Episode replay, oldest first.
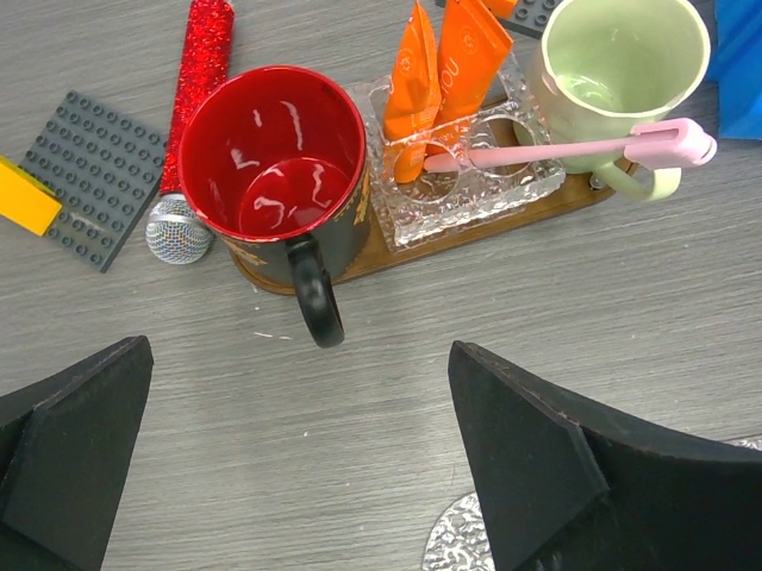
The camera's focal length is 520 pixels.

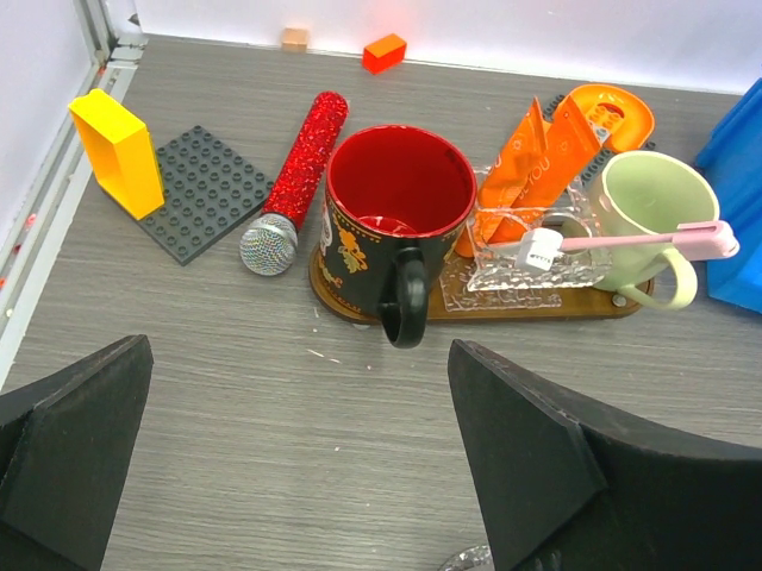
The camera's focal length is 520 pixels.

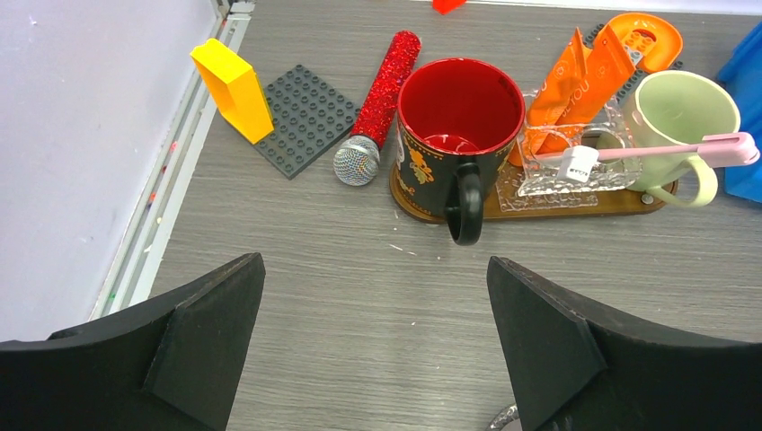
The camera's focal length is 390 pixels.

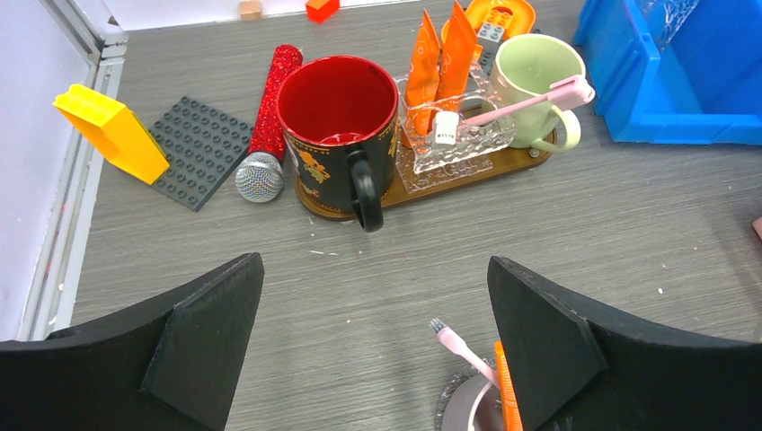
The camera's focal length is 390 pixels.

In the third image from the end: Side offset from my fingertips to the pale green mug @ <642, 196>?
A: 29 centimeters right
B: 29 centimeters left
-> A
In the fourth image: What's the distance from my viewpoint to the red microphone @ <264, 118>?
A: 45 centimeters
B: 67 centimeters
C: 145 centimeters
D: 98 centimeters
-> A
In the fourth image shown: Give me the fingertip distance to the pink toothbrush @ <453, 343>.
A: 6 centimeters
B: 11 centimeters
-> B
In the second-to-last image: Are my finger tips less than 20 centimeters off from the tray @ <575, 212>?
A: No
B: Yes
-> A
